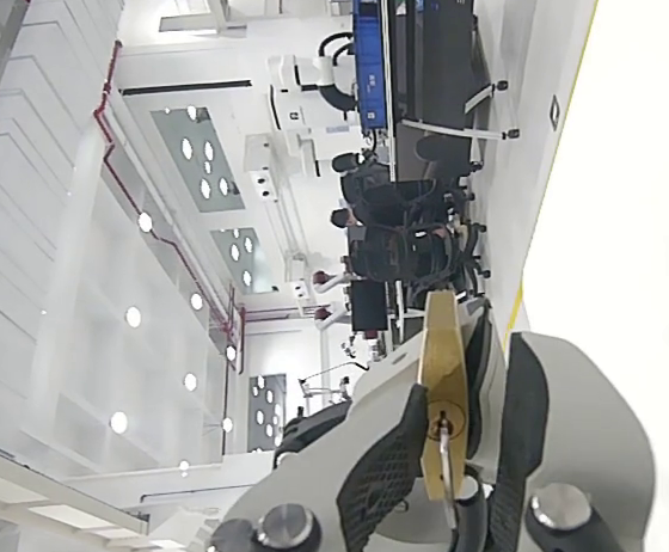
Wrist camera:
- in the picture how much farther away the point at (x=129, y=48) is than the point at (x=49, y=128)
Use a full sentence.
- Taking the point at (x=49, y=128) as the reference, the point at (x=129, y=48) is farther away by 1.59 metres.
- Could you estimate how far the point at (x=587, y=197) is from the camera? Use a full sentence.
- In this image, the depth of the point at (x=587, y=197) is roughly 0.43 metres.
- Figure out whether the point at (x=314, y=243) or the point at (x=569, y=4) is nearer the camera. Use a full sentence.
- Of the point at (x=569, y=4) and the point at (x=314, y=243), the camera is closer to the point at (x=569, y=4).
